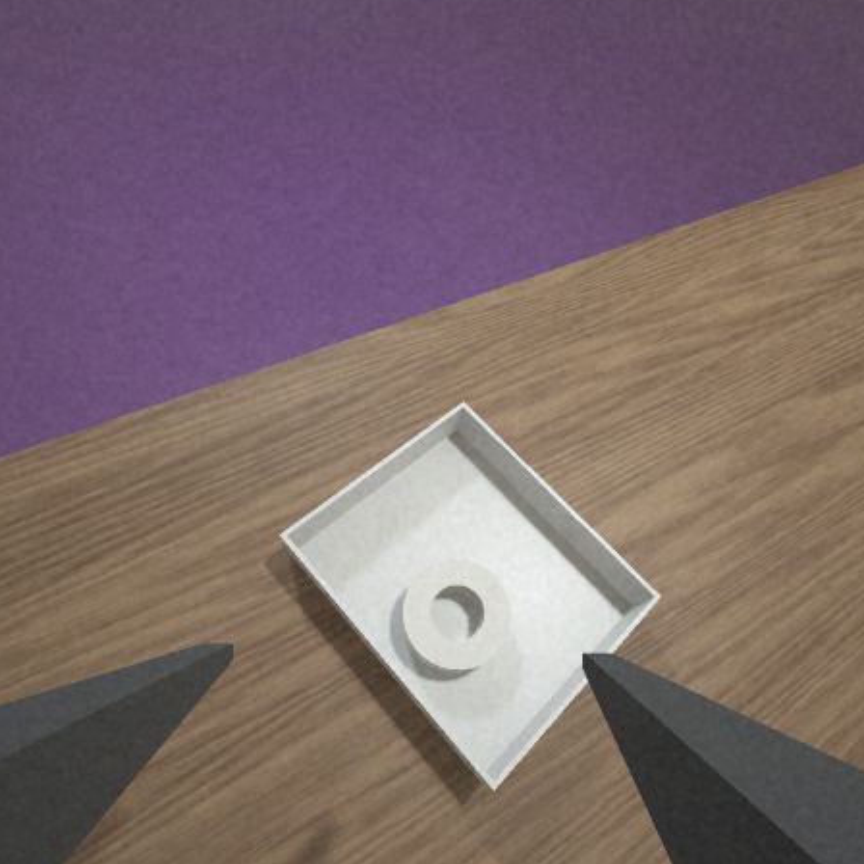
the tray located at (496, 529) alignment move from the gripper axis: right 4.0 centimeters, up 0.4 centimeters
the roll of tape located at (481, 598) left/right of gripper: right
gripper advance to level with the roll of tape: 17.0 centimeters
